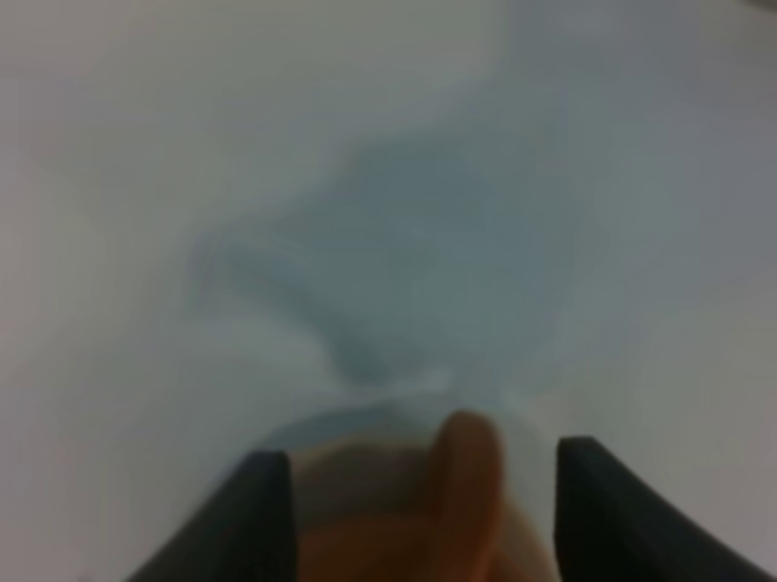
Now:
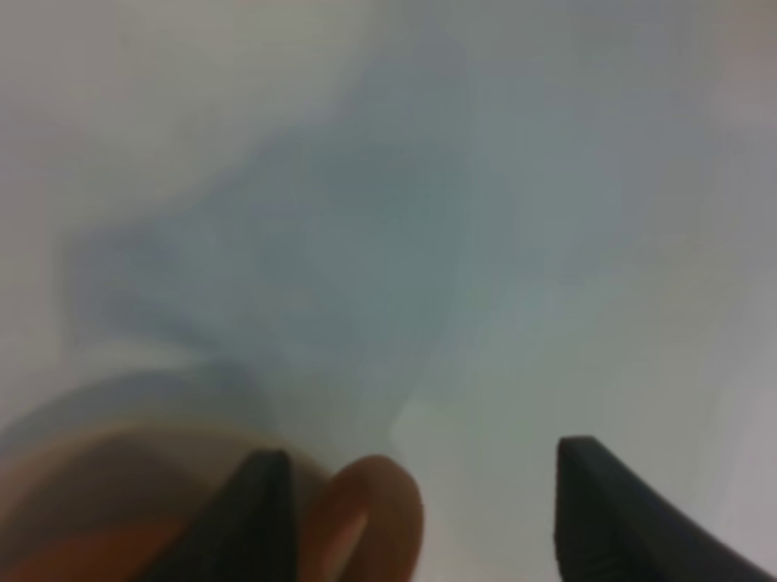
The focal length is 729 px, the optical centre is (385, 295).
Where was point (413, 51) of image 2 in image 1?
[628, 166]
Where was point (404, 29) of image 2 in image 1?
[622, 149]
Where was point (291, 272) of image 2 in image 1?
[516, 337]
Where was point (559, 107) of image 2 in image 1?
[746, 217]
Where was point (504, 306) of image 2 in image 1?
[689, 382]
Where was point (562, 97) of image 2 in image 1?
[750, 210]
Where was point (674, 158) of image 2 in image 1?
out of view
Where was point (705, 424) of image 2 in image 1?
out of view
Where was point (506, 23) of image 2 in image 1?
[706, 147]
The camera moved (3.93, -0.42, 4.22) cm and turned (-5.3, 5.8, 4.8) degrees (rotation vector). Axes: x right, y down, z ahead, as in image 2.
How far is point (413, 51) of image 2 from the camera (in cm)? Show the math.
Match in image 1: (628, 166)
Lens distortion: small
Corrected for the turn = (628, 166) rotated by (5.3, -5.8, -4.8) degrees = (539, 83)
Disparity in x = 539 - 413 = 126 px
Pixels from centre = 539 - 385 = 154 px
Depth = (focal length × move right - pixels from centre × move ahead) / disparity = (729 × 3.93 - 154 × 4.22) / 126 = (2864.97 - 649.88) / 126 = 2215.09 / 126 = 17.6 cm
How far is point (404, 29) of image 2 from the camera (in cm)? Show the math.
Match in image 1: (622, 149)
Lens distortion: small
Corrected for the turn = (622, 149) rotated by (5.3, -5.8, -4.8) degrees = (532, 66)
Disparity in x = 532 - 404 = 128 px
Pixels from centre = 532 - 385 = 147 px
Depth = (focal length × move right - pixels from centre × move ahead) / disparity = (729 × 3.93 - 147 × 4.22) / 128 = (2864.97 - 620.34) / 128 = 2244.63 / 128 = 17.5 cm
